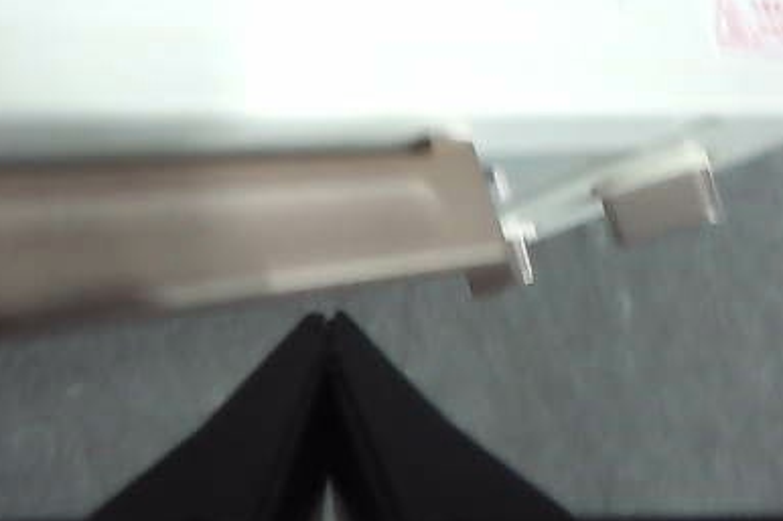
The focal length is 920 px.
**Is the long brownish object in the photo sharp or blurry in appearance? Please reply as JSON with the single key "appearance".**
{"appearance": "blurry"}

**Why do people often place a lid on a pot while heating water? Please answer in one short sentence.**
A lid keeps heat in, so the water boils sooner.

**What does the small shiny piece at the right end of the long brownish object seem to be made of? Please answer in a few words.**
Apparently metal

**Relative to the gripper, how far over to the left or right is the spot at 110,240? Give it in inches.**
left by 1.3 inches

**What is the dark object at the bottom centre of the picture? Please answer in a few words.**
The black gripper's fingers

